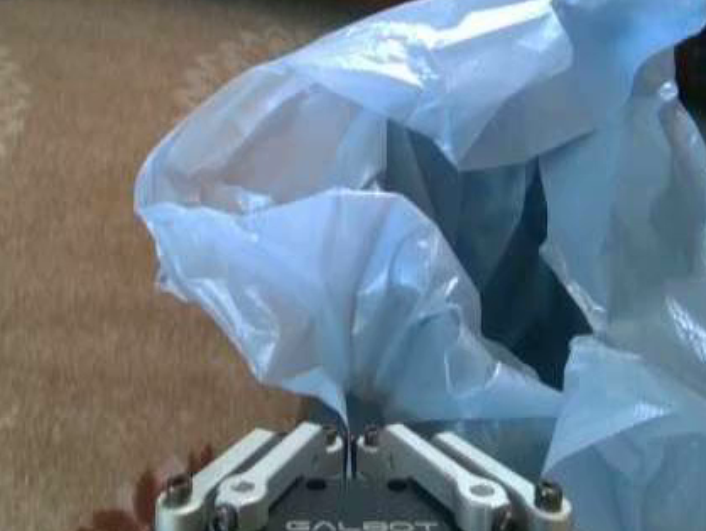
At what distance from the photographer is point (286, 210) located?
0.214m

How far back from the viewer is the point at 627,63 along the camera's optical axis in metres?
0.265

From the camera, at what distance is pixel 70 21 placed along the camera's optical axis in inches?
28.90

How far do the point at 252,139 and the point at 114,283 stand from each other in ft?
1.067

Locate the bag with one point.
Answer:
(445,212)

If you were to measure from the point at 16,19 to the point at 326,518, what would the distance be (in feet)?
2.568

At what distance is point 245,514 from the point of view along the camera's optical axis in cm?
12.9

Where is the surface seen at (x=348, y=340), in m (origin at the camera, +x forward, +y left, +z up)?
(0.214, 0.002, -0.021)

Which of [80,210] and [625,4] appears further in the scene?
[80,210]

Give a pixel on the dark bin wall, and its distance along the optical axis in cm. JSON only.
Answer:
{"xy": [478, 230], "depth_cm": 27.4}

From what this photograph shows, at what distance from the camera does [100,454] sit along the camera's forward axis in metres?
0.414

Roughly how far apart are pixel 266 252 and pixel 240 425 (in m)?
0.274

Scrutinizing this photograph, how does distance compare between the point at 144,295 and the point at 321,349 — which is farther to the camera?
the point at 144,295

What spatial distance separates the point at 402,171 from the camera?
0.849 ft

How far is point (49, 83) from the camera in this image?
64.4cm

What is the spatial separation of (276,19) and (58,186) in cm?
45.3

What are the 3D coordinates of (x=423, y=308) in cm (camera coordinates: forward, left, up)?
(20.7, -2.6, -1.2)

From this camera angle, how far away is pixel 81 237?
0.524 metres
